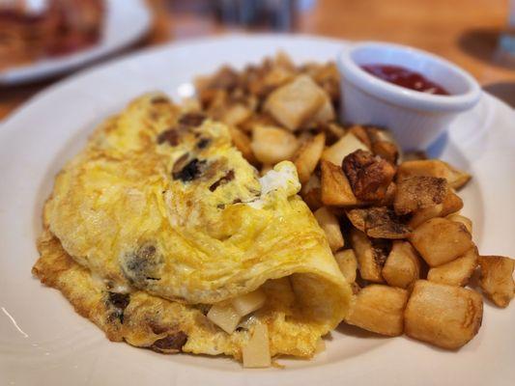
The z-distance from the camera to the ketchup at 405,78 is 37.2 cm.
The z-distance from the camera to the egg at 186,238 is 29.4 cm.
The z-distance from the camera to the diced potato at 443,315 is 27.9 cm.
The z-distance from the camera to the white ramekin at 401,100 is 34.8 cm.
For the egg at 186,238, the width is 10.4 cm.
